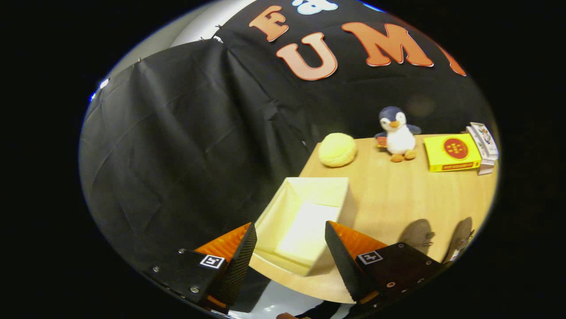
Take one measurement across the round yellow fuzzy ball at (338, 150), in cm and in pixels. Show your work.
Physical size ≈ 17.1 cm
Opposite edges: (317, 150), (357, 150)
Size in pixels = 357 − 317 = 40 px
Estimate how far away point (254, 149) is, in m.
0.936
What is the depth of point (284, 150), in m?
1.148
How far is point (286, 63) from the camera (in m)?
0.647
